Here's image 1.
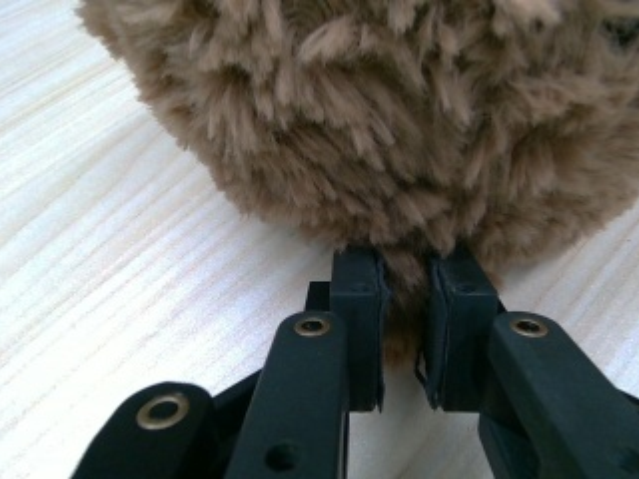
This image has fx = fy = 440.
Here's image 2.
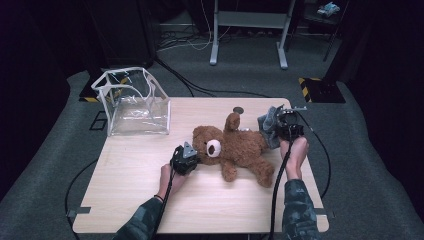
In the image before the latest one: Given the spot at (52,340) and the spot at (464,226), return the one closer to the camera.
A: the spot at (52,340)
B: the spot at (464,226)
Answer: B
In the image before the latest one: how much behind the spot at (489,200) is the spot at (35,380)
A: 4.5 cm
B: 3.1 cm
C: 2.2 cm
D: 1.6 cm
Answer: A
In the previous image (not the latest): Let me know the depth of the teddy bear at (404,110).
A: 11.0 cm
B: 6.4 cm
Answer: B
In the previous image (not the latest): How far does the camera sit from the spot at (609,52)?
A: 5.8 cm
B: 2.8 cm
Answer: A
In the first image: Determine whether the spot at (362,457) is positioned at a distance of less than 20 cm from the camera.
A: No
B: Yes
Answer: B
